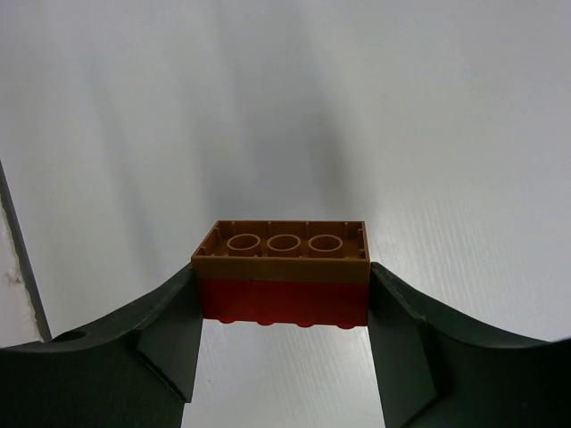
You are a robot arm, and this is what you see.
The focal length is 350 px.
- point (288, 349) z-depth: 27.4 centimetres.
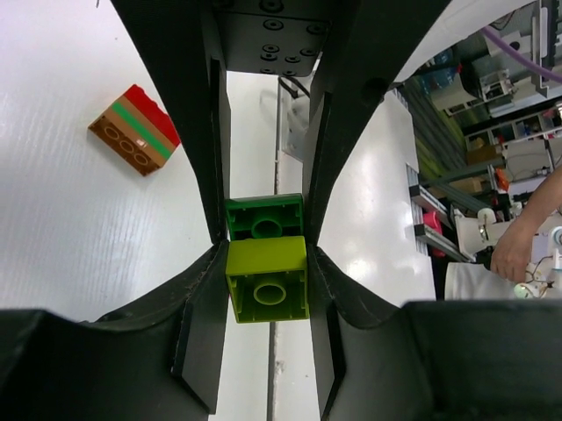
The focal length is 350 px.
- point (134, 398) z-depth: 6.0 centimetres.
